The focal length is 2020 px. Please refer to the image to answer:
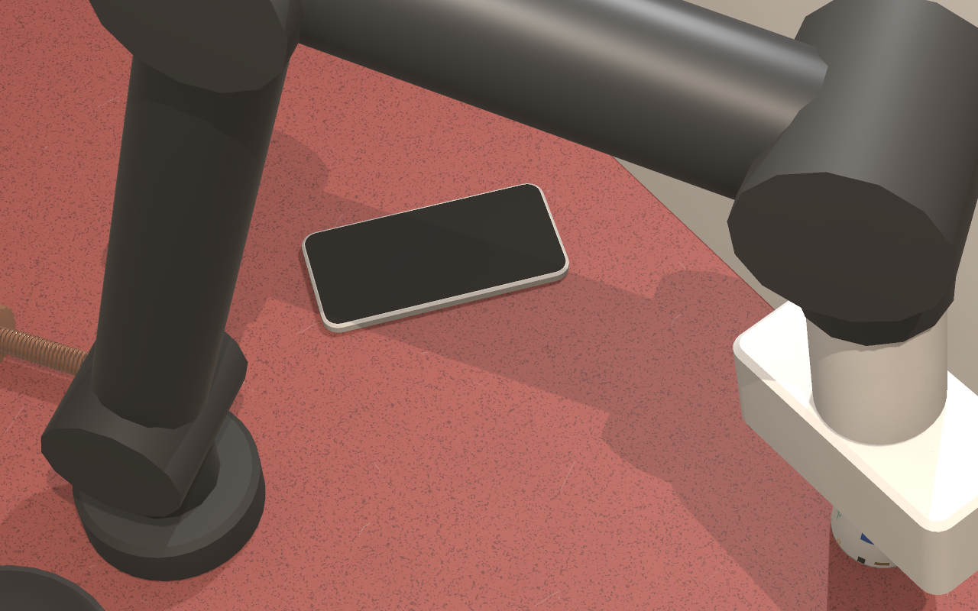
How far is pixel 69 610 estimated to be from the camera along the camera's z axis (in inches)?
41.72

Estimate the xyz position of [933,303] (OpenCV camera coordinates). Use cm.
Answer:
(15.3, -0.1, 69.3)

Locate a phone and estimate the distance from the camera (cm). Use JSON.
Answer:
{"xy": [434, 257], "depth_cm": 122.5}

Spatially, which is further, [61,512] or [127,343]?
[61,512]

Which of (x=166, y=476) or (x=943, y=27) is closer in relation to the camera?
(x=943, y=27)

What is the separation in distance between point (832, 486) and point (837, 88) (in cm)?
21.9

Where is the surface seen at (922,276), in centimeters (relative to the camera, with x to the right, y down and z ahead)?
(14.7, -1.0, 68.3)

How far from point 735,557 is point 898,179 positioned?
1.602 feet

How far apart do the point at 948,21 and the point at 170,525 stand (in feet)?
1.833

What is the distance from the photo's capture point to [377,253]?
1.228 m

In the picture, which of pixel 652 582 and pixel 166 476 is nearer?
pixel 166 476

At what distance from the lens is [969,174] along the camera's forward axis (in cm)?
68.2

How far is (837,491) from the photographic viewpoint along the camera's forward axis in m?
0.839

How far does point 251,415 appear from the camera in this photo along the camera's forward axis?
1173mm

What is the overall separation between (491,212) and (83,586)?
0.337 meters

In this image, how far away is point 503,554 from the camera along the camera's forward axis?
1117 mm

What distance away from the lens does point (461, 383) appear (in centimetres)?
118.2

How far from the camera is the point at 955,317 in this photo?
134.1cm
